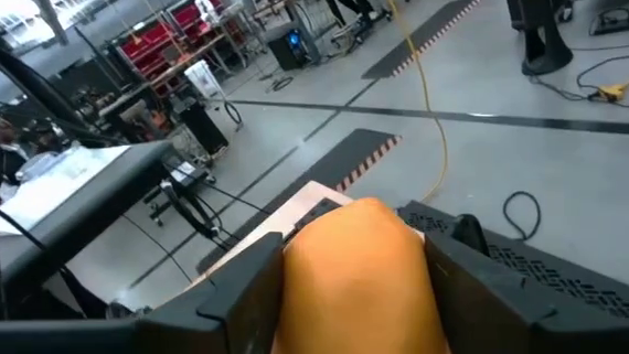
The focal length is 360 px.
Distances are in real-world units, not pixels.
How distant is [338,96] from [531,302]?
3.351 metres

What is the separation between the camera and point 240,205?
2591 millimetres

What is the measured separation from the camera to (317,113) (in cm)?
326.0

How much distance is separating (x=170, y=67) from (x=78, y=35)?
0.949 meters

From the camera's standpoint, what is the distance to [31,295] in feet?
1.997

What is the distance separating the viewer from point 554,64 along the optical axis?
2062mm

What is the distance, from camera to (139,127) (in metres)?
3.481

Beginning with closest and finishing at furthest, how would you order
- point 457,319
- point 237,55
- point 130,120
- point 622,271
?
point 457,319
point 622,271
point 130,120
point 237,55

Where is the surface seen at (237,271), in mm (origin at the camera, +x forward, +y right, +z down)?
(78, -17, 21)

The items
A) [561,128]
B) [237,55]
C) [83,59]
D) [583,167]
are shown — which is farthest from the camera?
[237,55]

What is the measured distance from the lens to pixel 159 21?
4306 millimetres

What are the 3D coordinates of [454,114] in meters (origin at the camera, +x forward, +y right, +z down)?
(2.161, 0.844, -0.378)

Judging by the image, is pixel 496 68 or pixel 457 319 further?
pixel 496 68

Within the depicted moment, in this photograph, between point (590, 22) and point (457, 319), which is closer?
point (457, 319)

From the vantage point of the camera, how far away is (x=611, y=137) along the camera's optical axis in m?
1.440

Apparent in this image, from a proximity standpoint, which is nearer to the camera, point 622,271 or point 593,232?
point 622,271

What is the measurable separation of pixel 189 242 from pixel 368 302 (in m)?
2.618

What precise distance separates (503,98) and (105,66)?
12.914 feet

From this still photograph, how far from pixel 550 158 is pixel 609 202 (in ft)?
1.112

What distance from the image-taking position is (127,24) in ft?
13.741

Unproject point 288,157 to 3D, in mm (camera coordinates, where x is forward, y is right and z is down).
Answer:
(2831, -201, -152)

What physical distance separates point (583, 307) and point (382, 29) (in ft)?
15.482

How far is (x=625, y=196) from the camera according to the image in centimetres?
120.9
